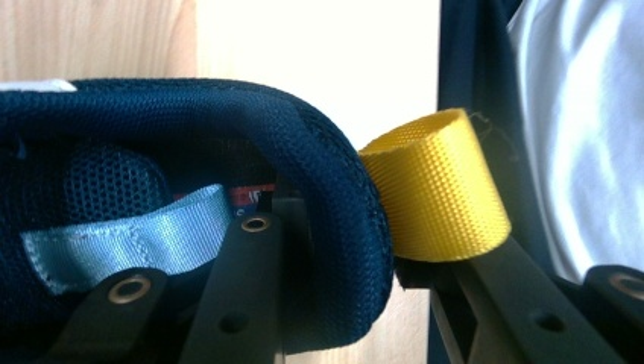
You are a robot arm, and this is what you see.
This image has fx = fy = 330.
Operator: The padded heel collar @ x=334, y=188 is less than 2.2 inches from camera, true?
Robot: no
Operator: How much is the distance from the spot at pixel x=76, y=199 to the padded heel collar @ x=334, y=188?
Robot: Approximately 2.6 inches.
Operator: What's the z-distance of the spot at pixel x=404, y=82 from the camera?
Robot: 6.4 inches from the camera.
Operator: Depth-wise, the spot at pixel x=415, y=328 or the spot at pixel x=125, y=279: which comes first?
Robot: I'd say the spot at pixel x=125, y=279.
Operator: how far apart the spot at pixel x=404, y=82 and the spot at pixel x=125, y=279
Robot: Somewhere around 5.7 inches.
Operator: How far is the spot at pixel x=105, y=261 from where the picture was taken?
Robot: The depth is 3.3 inches.
Operator: Estimate how far the spot at pixel x=108, y=108 lies from the spot at pixel x=415, y=328 in the physical scene.
Robot: Close to 6.3 inches.
Operator: how far the spot at pixel x=105, y=261 from the spot at pixel x=50, y=232
Robot: Estimated: 0.6 inches.
